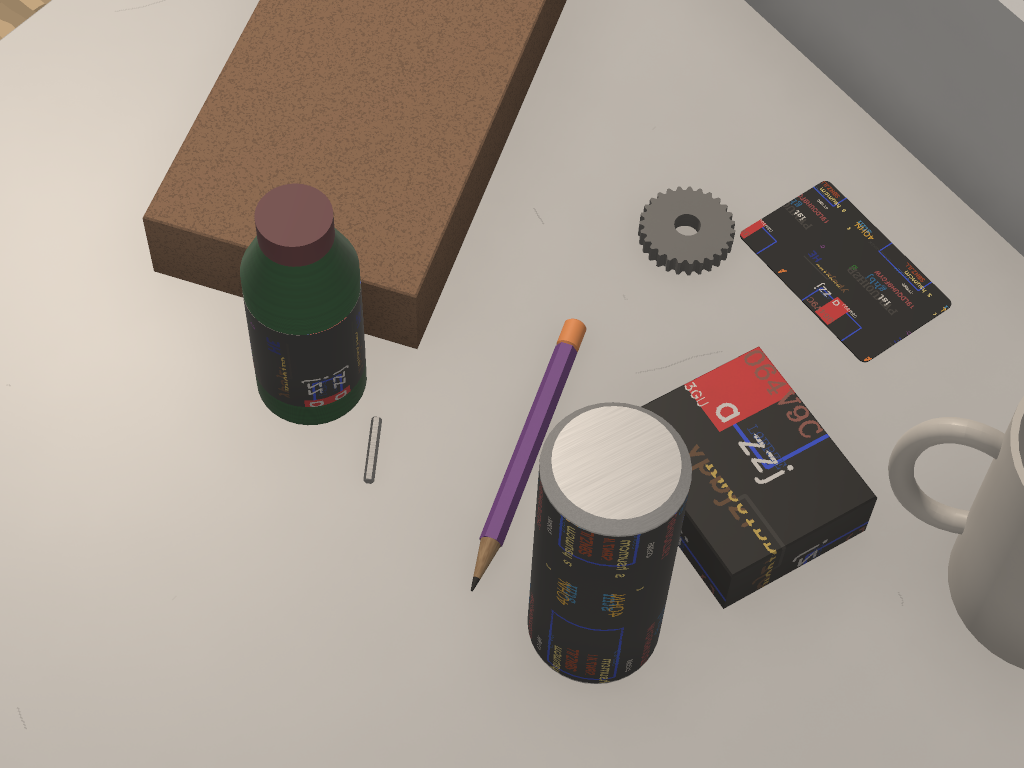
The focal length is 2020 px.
Which one is closer to the lens, the gear at (x=682, y=246) or the mug at (x=979, y=530), in this image? -> the mug
How far is the card at (x=845, y=271) from where the picture was taken in m? -> 0.904 meters
Compute the depth of the spot at pixel (x=977, y=552) in camera coordinates. I need it in m. -> 0.782 meters
For this image, is the spot at pixel (x=613, y=122) less than 0.5 meters away from the camera? Return a boolean. -> false
What distance separates the spot at pixel (x=381, y=180) from the camera in m? -> 0.874 meters
Measure the straight-line distance from the card at (x=845, y=271) to the gear at (x=682, y=246). I need it in m. -> 0.074 meters
The spot at pixel (x=271, y=186) — depth in m? -> 0.871 meters
